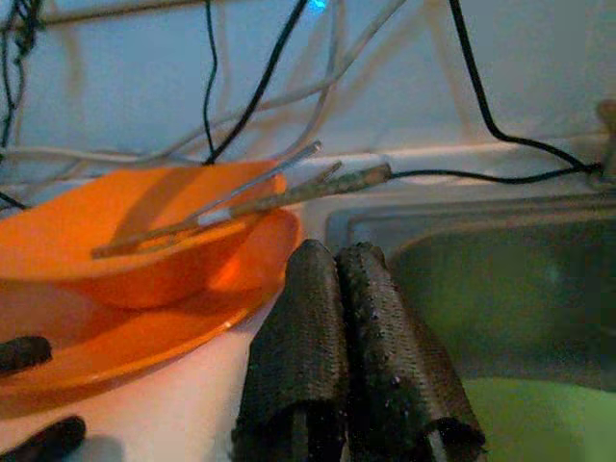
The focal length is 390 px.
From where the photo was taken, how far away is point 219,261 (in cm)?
23.2

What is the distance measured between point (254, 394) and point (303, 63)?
35.2cm

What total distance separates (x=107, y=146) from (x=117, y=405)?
328mm

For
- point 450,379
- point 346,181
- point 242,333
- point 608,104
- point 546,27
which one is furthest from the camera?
point 546,27

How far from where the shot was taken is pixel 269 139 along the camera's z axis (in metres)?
0.406

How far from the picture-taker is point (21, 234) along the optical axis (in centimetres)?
26.0

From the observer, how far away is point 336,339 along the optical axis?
0.208ft

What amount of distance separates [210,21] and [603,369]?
48.4cm

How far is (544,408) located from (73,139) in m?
0.532

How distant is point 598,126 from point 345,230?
0.273m

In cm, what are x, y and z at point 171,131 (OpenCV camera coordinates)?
(-14.4, -10.0, 40.8)

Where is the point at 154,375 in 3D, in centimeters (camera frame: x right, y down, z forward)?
(-7.9, 7.7, 20.0)

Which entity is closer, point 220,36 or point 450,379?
point 450,379

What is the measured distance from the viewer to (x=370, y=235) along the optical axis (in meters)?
0.318

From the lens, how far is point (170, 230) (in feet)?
0.876

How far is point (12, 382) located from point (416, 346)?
7.94 inches

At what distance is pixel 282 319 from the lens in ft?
0.223

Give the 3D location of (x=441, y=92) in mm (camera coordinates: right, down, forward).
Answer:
(128, -128, 371)

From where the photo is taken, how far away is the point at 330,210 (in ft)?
1.221

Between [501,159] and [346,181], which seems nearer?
[346,181]

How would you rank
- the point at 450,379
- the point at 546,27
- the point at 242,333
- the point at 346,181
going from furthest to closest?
the point at 546,27 > the point at 242,333 > the point at 346,181 > the point at 450,379

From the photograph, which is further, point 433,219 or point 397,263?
point 433,219

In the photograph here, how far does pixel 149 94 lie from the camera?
395 mm
